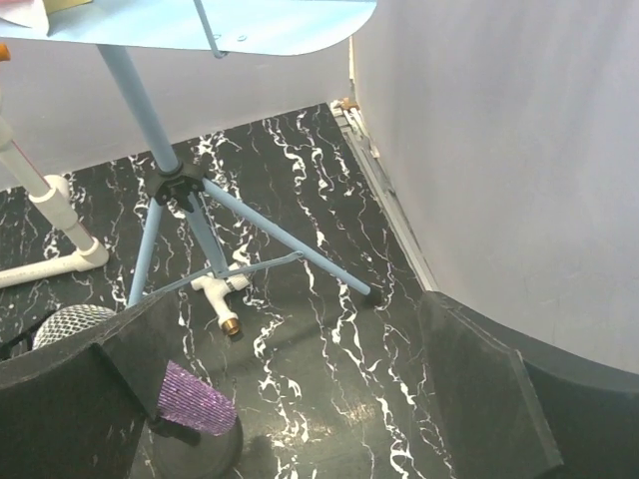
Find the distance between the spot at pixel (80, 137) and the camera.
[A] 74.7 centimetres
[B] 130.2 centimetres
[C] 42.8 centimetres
[A] 74.7 centimetres
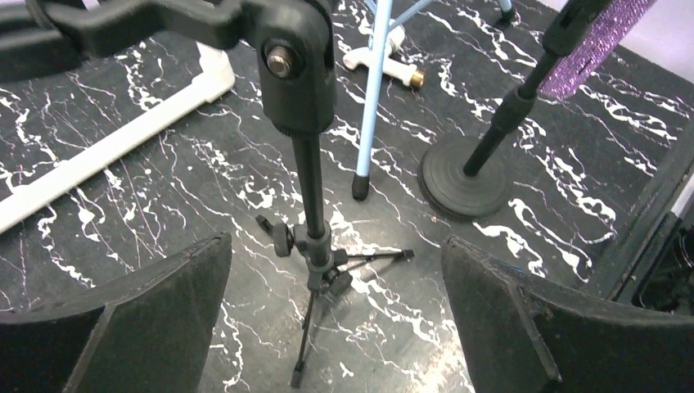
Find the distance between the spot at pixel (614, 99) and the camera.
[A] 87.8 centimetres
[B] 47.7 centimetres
[B] 47.7 centimetres
